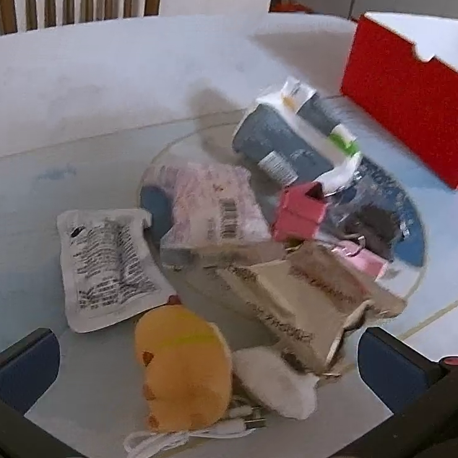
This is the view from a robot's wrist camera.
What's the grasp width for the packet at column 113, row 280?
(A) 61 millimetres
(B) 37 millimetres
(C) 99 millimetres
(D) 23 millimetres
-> A
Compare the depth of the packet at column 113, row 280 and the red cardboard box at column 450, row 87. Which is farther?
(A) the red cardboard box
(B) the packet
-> A
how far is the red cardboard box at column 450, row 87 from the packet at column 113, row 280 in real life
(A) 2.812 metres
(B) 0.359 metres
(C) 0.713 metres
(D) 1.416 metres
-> B
